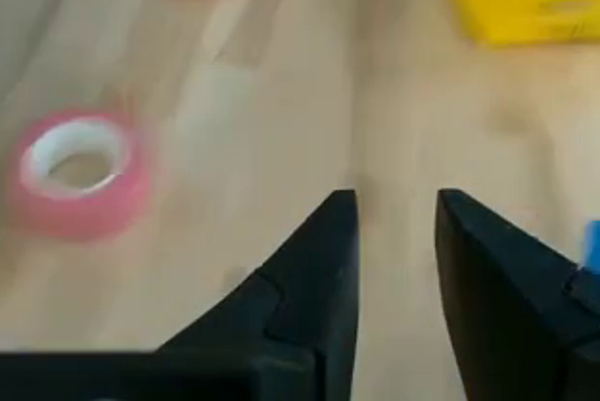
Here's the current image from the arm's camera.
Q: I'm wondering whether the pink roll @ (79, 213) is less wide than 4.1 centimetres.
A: no
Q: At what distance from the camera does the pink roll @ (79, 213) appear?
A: roughly 10.8 inches
